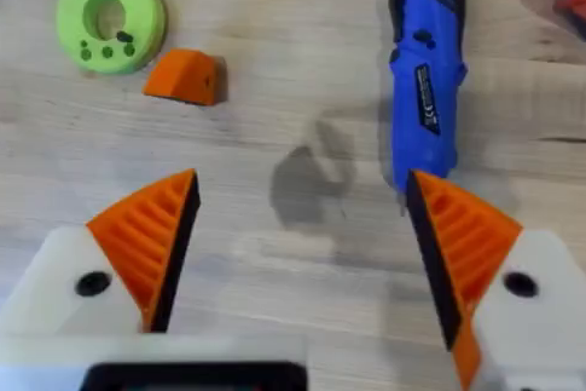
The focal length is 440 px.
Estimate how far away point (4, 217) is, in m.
0.41
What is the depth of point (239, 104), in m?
0.37
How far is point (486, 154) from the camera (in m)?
0.35
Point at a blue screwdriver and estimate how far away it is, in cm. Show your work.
Location: (429, 68)
Endpoints: (392, 73), (465, 72)
Apparent span = sqrt((465 - 392)^2 + (73 - 72)^2) = 73 px
Actual span ≈ 5.2 cm
Depth = focal length * actual span / apparent span = 440 * 5.2 / 73 = 31.3 cm
